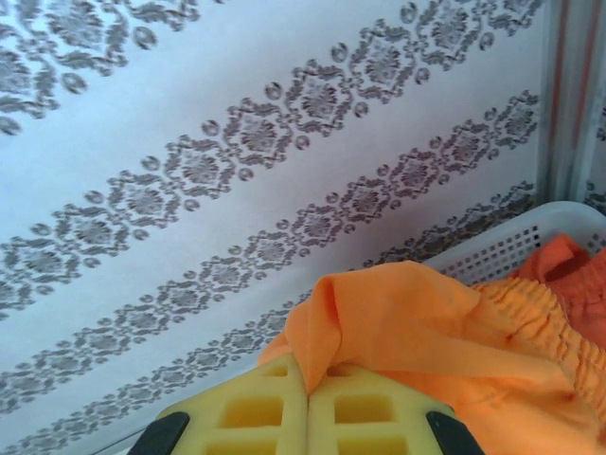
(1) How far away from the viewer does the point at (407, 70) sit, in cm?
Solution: approx. 31.6 cm
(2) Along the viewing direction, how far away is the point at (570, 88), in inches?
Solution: approx. 13.7 in
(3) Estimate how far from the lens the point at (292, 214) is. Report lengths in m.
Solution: approx. 0.393 m
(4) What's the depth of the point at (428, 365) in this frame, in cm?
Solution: approx. 10.4 cm
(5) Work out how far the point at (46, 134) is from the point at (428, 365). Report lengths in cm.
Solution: approx. 30.3 cm
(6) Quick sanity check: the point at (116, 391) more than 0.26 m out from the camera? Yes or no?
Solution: yes
